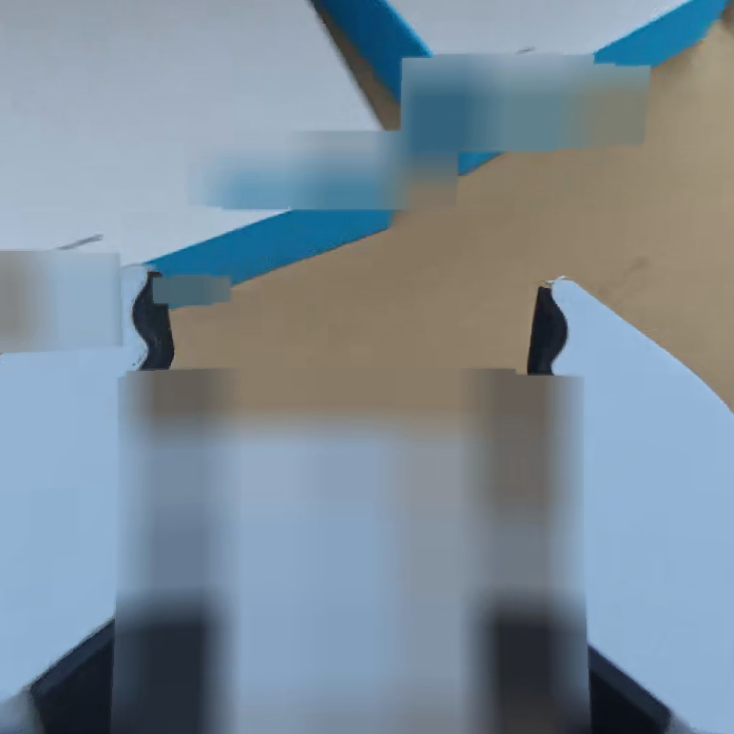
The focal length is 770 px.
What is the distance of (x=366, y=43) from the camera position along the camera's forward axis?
0.299 m

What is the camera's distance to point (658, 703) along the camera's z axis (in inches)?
2.52

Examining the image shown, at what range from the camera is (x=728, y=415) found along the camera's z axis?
9.5 cm

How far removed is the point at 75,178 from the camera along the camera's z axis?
9.37 inches

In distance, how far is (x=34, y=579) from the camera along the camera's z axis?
7.1 cm
